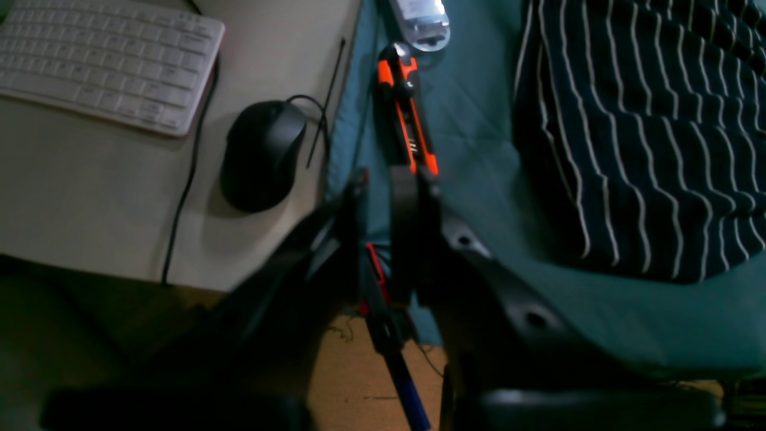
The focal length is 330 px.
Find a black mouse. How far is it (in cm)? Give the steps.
Position in the image: (264, 154)
Opposite edges: (247, 212), (274, 100)
Apparent size = sqrt((274 - 247)^2 + (212 - 100)^2) = 115 px
Actual size: about 10.3 cm
Depth = focal length * actual size / apparent size = 330 * 10.3 / 115 = 29.6 cm
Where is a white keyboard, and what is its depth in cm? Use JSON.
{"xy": [109, 60], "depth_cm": 30.9}
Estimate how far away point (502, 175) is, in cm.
30.8
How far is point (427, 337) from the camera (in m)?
0.258
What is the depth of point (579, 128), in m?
0.313
